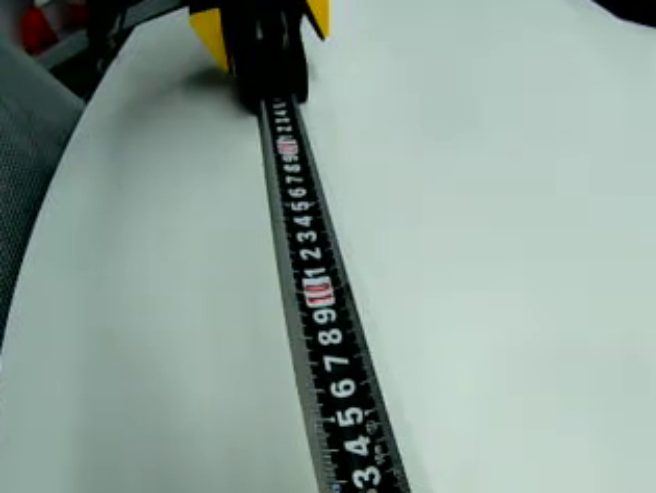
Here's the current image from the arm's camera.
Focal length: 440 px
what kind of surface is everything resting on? It's a smooth, plain white tabletop with a curved edge.
Depth to the surface at [582, 109], please. Use centimetres. 23.5 cm
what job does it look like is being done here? A measuring tape is being pulled out across a surface.
Length of the straight line joining the surface at [582, 109] and the spot @ [325, 338]? Use centimetres. 21.5 cm
How far back from the surface at [442, 315] is the surface at [144, 286] along the optical axis? Use centimetres. 3.7 cm
What's the range from the camera to the surface at [588, 471]? Use centimetres. 11.2 cm
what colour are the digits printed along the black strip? Mostly white
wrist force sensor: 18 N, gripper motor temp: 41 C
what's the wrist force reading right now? 18 N
